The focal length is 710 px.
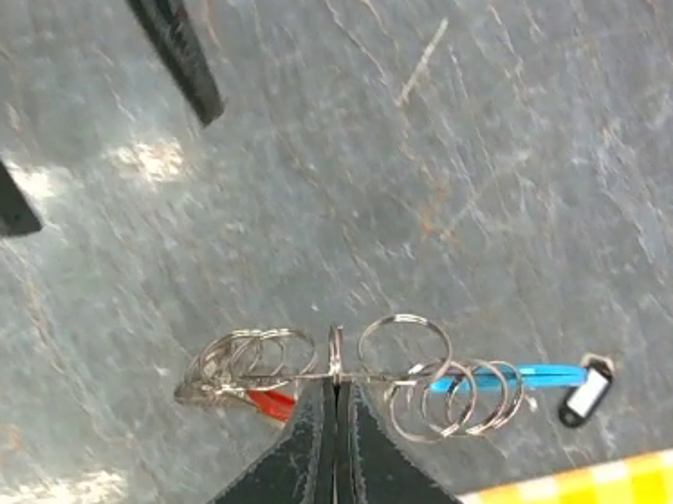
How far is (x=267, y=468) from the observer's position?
0.095 m

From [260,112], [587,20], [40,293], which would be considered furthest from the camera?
[587,20]

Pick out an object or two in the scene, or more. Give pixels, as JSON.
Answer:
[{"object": "keyring", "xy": [396, 369]}]

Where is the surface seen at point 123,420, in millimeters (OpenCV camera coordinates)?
(-121, 96, 397)

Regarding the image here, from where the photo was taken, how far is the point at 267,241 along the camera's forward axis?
425 mm

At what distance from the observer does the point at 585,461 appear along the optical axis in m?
0.452

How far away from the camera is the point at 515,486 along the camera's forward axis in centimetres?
43.5

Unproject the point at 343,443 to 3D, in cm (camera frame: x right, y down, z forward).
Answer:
(0.1, 2.9, 10.6)

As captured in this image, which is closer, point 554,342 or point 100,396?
point 100,396

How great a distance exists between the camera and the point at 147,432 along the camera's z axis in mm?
399

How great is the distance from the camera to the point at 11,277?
39.4 centimetres

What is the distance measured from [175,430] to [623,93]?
1.206 ft

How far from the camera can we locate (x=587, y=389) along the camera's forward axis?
453mm

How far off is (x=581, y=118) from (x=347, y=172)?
0.550 feet

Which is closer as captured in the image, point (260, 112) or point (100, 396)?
point (100, 396)

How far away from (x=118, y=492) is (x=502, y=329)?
0.252 m

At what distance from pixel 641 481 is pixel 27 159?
0.429 meters

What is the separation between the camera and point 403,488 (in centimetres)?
8.7
